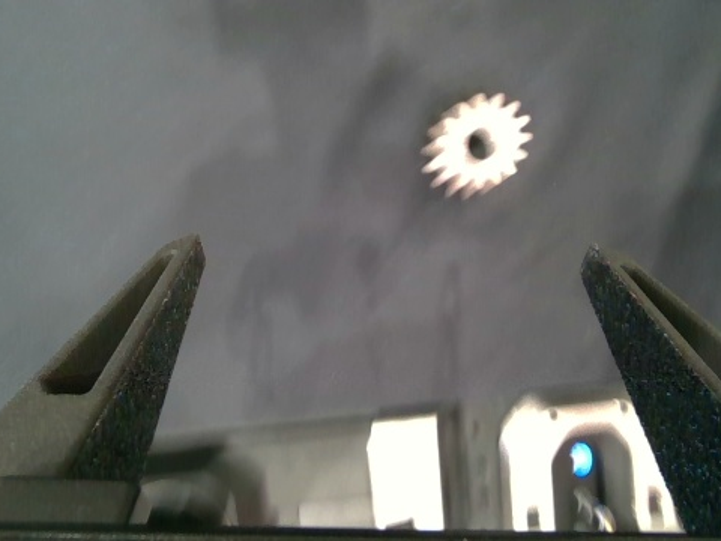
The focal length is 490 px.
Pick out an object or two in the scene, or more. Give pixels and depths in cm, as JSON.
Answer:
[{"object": "smaller gear", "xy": [478, 146], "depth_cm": 21.6}]

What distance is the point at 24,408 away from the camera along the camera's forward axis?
0.07m

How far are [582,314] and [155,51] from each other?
0.864ft

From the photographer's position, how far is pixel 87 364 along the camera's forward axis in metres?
0.08

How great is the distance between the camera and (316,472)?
370 mm

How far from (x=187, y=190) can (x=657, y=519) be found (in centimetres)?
45.8

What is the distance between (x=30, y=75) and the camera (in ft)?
0.64

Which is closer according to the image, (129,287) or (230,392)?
(129,287)

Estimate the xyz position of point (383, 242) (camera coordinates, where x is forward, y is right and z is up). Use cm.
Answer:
(25.3, 1.2, 1.4)

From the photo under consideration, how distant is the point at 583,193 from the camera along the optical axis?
25.3cm

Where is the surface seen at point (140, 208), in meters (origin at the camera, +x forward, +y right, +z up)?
(0.229, -0.104, 0.030)

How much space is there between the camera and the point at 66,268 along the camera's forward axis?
239mm

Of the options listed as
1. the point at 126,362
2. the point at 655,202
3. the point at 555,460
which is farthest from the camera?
the point at 555,460

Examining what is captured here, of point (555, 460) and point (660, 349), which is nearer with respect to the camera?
point (660, 349)

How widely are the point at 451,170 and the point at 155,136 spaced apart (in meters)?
0.13

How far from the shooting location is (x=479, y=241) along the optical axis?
25.9cm

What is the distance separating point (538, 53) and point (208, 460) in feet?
1.10

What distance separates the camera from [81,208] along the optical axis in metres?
0.23
